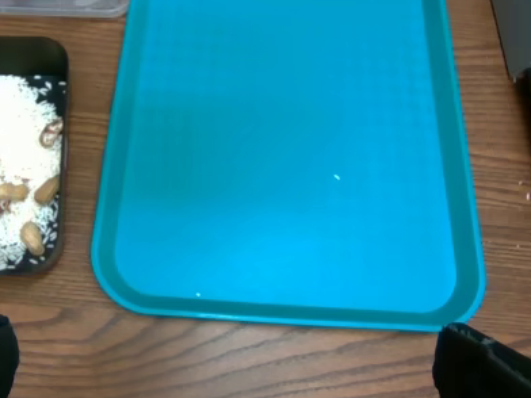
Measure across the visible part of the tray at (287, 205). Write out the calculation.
Real span ~ 30.3 cm
Opposite edges: (109, 135), (463, 135)
Span in the image = 463 - 109 = 354 px
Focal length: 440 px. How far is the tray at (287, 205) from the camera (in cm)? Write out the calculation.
Depth = focal length * real span / span in the image = 440 * 30.3 / 354 = 37.7 cm
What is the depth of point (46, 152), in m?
0.35
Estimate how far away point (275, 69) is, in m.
0.40
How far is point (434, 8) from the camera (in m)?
0.43
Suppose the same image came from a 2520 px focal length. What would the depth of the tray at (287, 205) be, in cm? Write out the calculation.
Depth = focal length * real span / span in the image = 2520 * 30.3 / 354 = 215.7 cm
